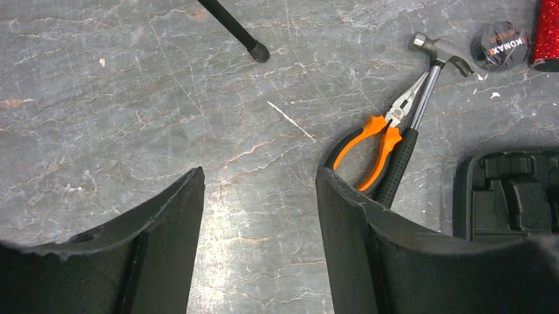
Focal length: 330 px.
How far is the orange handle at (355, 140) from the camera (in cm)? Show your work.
Real span ≈ 6.7 cm
Opposite edges: (335, 158), (383, 117)
Span in the image = √((383 − 335)² + (158 − 117)²) = 63 px
Depth = focal length × real span ÷ span in the image = 330 × 6.7 ÷ 63 = 35.1 cm
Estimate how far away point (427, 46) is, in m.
0.352
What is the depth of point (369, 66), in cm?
36.7
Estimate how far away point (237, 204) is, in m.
0.352
